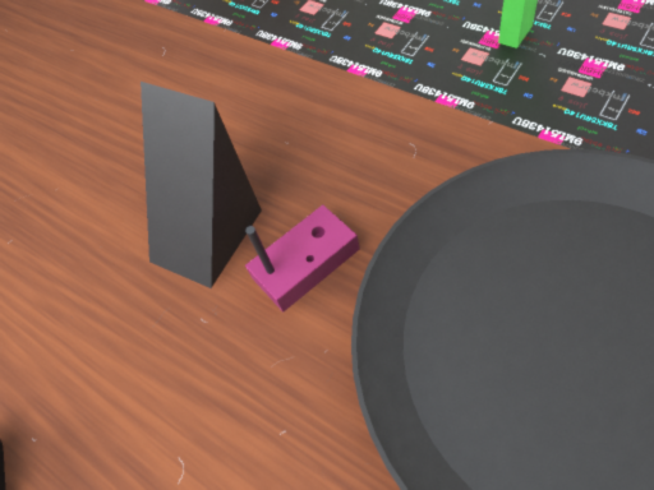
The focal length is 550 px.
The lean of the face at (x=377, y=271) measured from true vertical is 51 deg.
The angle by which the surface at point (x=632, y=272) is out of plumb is 90 deg.
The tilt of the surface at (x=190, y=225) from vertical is 33 deg.
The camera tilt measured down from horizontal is 57 deg.
